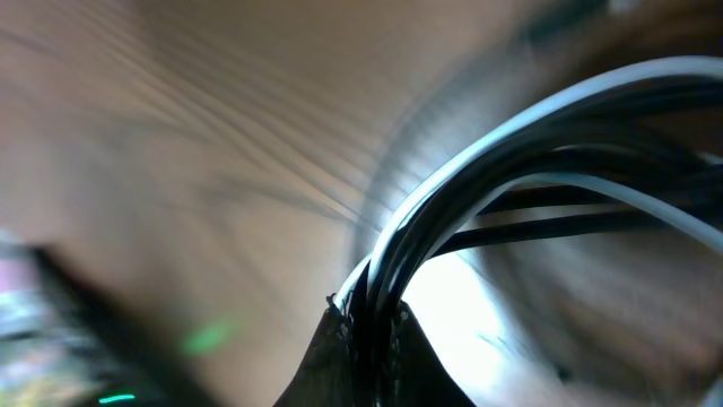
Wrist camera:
In the actual world, pixel (356, 29) is how far from pixel (249, 174)? No need to be exact. Don't use digits. Nine centimetres
Is pixel (356, 29) located more distant from the camera compared to pixel (249, 174)? (yes/no) No
Pixel (540, 377) is how far from pixel (333, 344)? No need to be exact. Don't use digits. Nine centimetres
